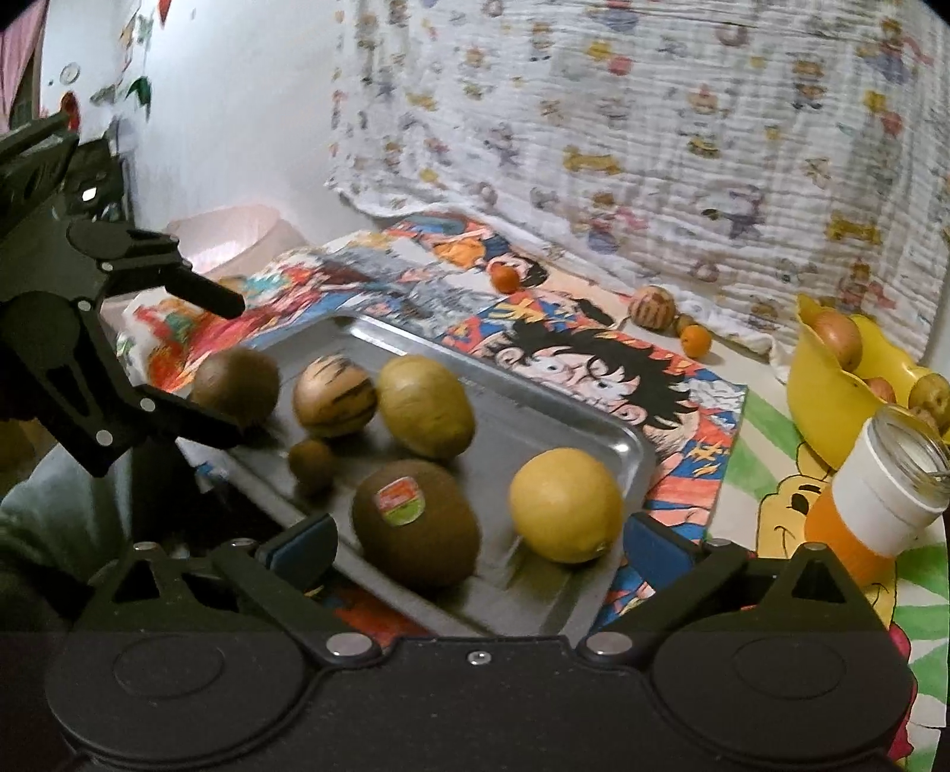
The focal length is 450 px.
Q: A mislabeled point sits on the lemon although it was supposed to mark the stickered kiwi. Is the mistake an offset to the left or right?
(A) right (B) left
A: (A)
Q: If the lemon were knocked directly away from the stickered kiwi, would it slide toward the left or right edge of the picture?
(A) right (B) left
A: (A)
